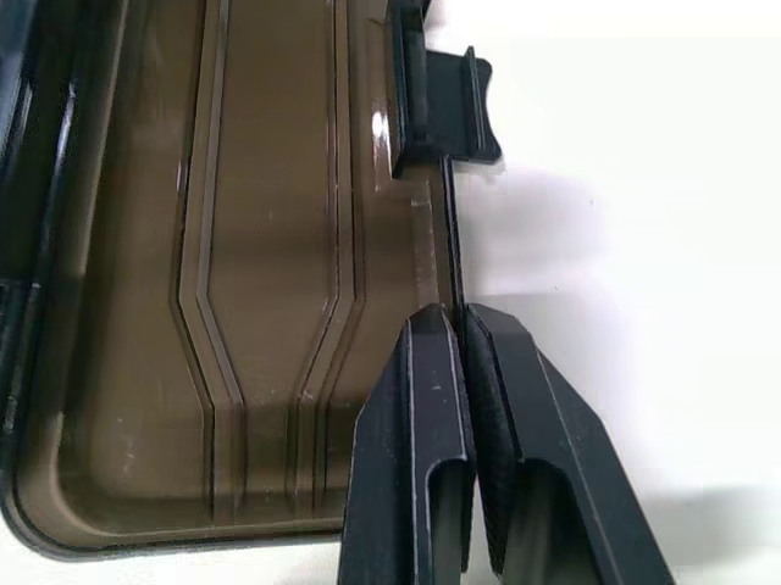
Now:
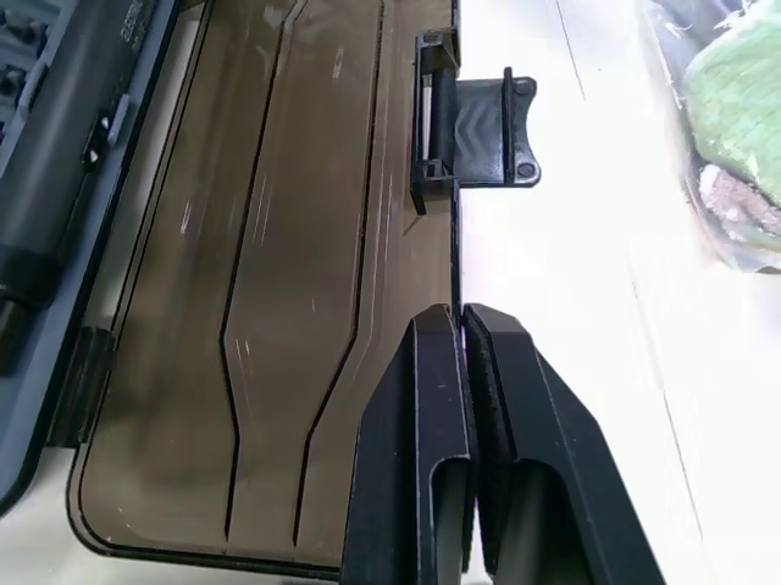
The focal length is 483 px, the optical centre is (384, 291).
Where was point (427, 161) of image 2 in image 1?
moved
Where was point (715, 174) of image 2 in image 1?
out of view
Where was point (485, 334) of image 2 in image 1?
on the gripper
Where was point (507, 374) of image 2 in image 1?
on the gripper
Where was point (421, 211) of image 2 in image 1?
moved
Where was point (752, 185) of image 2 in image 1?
out of view
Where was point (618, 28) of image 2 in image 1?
out of view
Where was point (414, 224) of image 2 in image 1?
moved
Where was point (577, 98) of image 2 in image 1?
out of view
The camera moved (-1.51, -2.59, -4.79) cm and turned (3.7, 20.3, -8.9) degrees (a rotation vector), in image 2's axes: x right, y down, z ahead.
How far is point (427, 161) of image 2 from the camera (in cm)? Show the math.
Same point in image 1: it moved, so can't triangulate
Depth by eye ≈ 11.9 cm
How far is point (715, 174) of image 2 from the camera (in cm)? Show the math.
Same point in image 1: out of view, so can't triangulate
Depth by eye ≈ 31.2 cm
